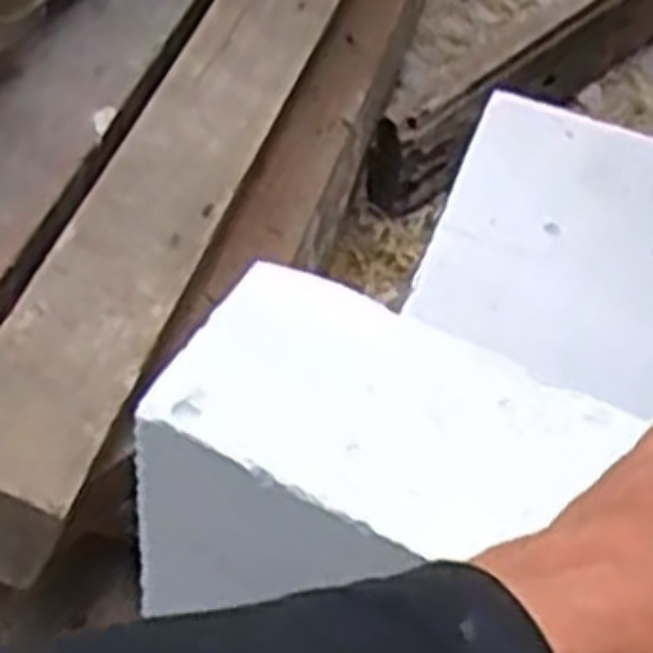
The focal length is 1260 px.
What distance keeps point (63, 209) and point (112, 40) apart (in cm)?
13.1

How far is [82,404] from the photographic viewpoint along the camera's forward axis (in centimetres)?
63.4

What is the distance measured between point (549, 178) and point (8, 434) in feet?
1.316

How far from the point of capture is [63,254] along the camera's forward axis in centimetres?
67.8

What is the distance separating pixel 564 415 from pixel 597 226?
35.5 cm

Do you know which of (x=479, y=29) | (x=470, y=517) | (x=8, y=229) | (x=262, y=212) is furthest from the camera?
(x=479, y=29)

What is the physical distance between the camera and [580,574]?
37.2 cm

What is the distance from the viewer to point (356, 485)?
455mm

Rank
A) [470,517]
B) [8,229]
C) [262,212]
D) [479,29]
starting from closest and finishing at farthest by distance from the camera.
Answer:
1. [470,517]
2. [8,229]
3. [262,212]
4. [479,29]

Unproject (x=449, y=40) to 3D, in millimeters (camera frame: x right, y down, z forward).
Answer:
(131, -305, 1328)

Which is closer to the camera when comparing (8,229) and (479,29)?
(8,229)

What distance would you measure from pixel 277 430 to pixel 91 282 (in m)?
0.241

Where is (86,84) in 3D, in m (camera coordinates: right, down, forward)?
(-0.141, -0.142, 0.736)

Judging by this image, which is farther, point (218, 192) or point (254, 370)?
point (218, 192)

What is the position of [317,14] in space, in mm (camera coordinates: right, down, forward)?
(-6, -209, 833)

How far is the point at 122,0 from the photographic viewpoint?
788mm

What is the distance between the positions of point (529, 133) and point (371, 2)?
0.819 feet

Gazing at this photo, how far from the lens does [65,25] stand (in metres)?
0.762

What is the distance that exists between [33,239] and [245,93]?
0.564ft

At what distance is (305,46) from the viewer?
818 mm

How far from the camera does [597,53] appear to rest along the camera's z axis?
49.61 inches

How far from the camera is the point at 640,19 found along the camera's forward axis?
127.9 cm

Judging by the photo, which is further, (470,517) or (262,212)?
(262,212)
